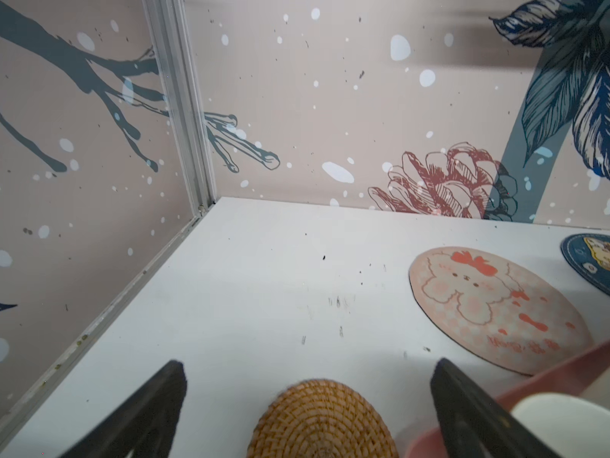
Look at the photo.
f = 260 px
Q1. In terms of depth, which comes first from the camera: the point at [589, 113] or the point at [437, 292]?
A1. point at [437, 292]

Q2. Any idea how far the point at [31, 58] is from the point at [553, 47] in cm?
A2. 63.3

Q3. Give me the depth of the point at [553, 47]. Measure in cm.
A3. 36.0

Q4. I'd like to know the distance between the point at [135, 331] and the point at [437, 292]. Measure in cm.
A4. 33.5

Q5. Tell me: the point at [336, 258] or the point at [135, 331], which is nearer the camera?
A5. point at [135, 331]

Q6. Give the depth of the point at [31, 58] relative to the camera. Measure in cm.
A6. 24.0

